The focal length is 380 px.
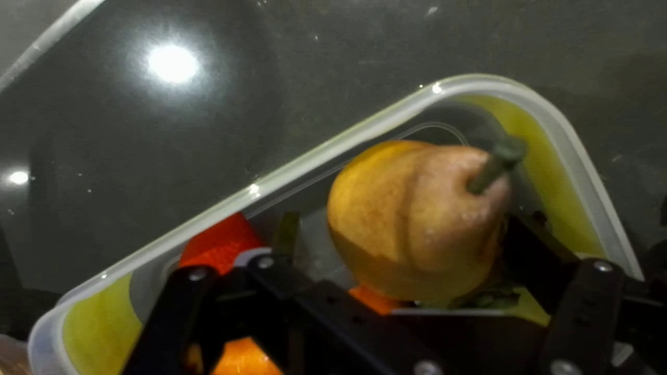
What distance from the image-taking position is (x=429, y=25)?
17.4 cm

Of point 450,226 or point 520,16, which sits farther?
point 520,16

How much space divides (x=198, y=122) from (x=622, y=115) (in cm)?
20.3

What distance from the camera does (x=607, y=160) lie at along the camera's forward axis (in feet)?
0.577

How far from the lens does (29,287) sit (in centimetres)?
25.0

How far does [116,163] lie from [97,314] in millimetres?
81

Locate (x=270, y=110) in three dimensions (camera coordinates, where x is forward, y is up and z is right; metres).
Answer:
(0.195, 0.039, -0.032)

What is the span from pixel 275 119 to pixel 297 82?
0.070 ft

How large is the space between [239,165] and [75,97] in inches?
3.89

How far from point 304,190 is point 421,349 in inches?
5.33

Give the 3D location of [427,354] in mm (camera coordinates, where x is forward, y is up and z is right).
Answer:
(72, -32, 18)

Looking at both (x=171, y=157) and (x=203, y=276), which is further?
(x=171, y=157)

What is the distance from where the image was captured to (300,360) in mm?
99

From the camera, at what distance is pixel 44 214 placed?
9.17 inches

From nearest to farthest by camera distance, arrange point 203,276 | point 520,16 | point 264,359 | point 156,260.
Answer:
point 203,276 < point 520,16 < point 264,359 < point 156,260

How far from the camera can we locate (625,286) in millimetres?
112

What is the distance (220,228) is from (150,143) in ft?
0.242

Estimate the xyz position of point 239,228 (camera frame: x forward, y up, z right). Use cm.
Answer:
(17.9, -1.9, -4.4)

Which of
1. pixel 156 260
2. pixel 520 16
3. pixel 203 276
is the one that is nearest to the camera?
pixel 203 276

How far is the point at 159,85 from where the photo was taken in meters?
0.200

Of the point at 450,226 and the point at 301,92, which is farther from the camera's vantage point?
the point at 301,92

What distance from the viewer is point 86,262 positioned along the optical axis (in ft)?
0.777

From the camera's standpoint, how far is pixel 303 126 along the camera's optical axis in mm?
194
